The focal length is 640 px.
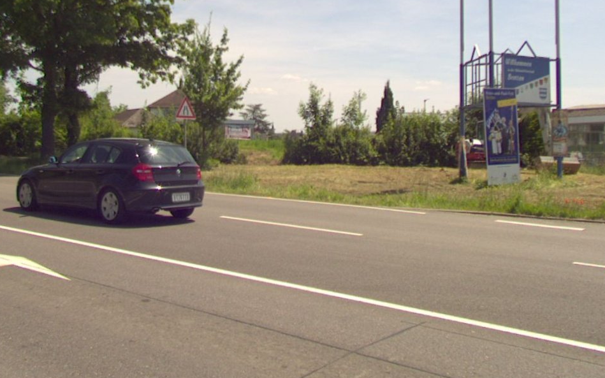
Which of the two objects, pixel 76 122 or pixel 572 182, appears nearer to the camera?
pixel 572 182

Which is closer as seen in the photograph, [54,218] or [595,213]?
[54,218]

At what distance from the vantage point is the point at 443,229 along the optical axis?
10935mm

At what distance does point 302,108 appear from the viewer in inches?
1500

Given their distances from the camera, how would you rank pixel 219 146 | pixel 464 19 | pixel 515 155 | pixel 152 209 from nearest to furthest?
pixel 152 209 < pixel 515 155 < pixel 464 19 < pixel 219 146

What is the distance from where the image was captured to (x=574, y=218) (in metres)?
12.9

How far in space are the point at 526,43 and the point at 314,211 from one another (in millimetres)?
12280

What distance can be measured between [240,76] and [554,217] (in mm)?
18216

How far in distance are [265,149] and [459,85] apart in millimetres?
23711

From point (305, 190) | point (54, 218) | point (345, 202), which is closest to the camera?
point (54, 218)

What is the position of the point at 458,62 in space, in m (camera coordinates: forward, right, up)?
(23.64, 5.71, 4.53)

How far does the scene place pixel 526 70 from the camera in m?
21.6

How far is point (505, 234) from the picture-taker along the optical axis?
10691 millimetres

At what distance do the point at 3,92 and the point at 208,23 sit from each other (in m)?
23.2

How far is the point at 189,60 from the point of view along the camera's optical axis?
27200mm

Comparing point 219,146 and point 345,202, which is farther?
point 219,146

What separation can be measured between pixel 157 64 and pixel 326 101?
10941 mm

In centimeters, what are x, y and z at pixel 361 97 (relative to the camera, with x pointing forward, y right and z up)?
(3741, 343, 523)

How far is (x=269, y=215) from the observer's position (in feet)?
39.3

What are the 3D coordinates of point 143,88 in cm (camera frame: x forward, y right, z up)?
(3285, -847, 517)

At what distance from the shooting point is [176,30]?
29.0 metres

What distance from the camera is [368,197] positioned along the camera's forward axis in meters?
17.2

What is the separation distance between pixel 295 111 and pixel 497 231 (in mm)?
28193
